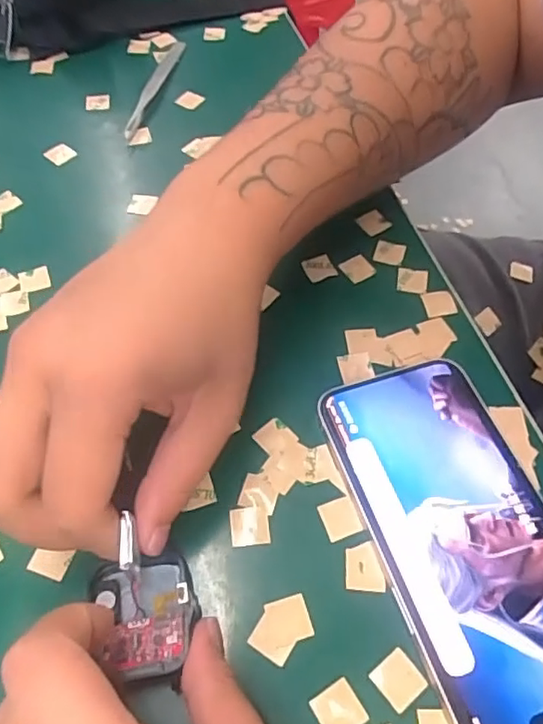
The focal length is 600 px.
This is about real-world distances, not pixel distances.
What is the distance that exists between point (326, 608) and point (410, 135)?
0.691 feet

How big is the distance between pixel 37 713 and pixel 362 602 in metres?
0.12

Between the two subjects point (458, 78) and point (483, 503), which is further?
point (458, 78)

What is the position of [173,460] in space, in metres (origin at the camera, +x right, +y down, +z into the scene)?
(-0.034, 0.034, 0.211)

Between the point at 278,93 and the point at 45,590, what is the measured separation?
226 mm

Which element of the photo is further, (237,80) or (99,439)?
(237,80)

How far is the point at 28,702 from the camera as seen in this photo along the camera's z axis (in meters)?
0.15

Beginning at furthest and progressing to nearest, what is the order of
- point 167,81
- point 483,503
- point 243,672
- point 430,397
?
point 167,81 > point 430,397 > point 483,503 > point 243,672

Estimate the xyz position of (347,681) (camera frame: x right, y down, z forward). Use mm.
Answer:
(27, 112, 215)

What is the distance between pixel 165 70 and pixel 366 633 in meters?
0.37

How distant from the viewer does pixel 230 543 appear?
0.787 ft

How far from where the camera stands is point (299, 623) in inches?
8.84

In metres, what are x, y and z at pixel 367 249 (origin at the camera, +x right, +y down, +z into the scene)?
(0.052, -0.061, 0.324)

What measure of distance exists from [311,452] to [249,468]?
0.090 ft

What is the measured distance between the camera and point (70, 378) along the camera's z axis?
174mm

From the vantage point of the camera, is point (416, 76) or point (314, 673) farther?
point (416, 76)

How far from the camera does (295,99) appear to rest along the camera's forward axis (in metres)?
0.26

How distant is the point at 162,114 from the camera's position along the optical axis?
386mm

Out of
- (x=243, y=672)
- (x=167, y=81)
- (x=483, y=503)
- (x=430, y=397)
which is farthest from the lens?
(x=167, y=81)

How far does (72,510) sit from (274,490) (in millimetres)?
93

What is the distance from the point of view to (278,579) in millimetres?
233

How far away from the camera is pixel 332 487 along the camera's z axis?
252mm

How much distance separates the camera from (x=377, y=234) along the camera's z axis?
0.33m
